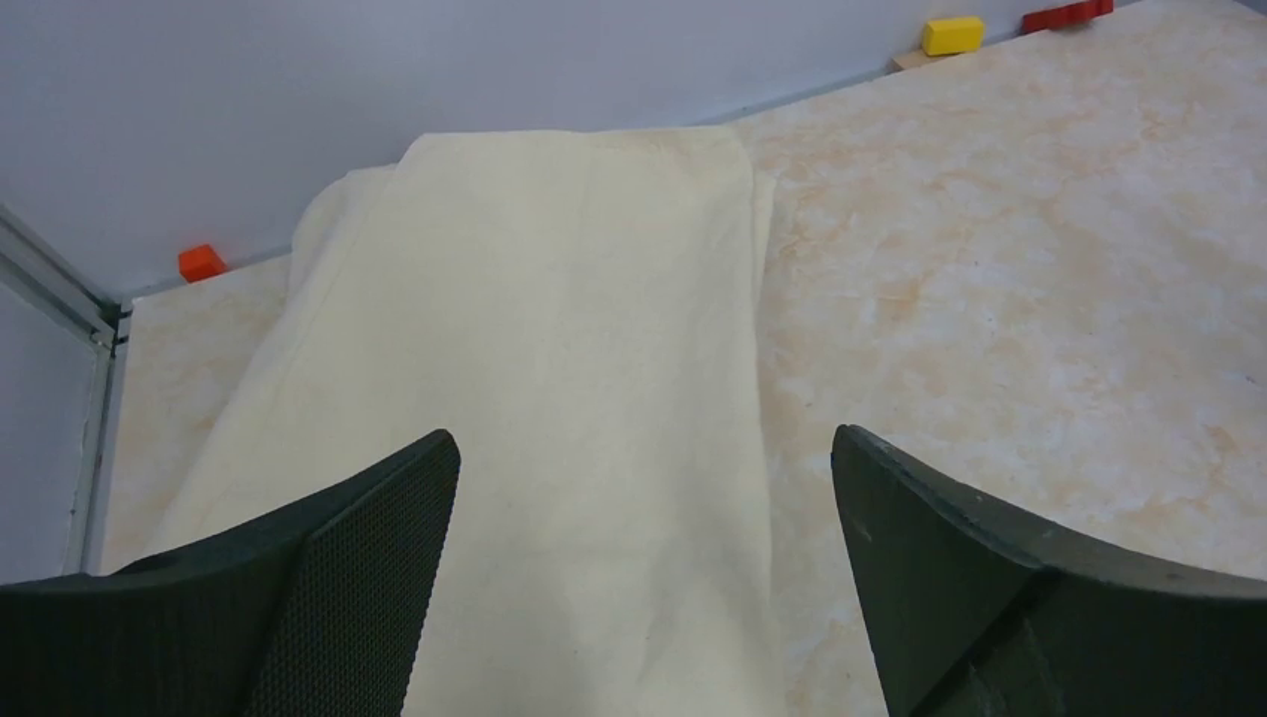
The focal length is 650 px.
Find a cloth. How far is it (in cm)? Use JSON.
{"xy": [516, 312], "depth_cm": 40.5}
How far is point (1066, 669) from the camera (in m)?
0.066
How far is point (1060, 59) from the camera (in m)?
0.634
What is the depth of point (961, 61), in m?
0.642
